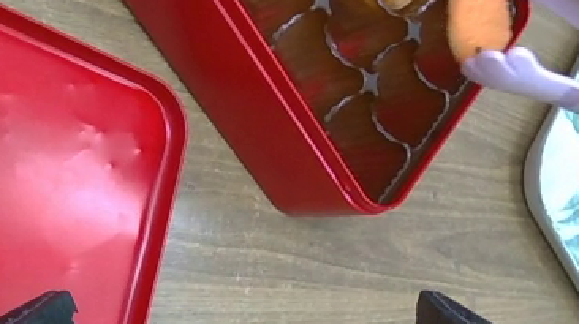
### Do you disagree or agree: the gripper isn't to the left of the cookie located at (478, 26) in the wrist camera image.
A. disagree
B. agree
A. disagree

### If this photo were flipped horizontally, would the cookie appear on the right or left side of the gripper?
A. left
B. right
A. left

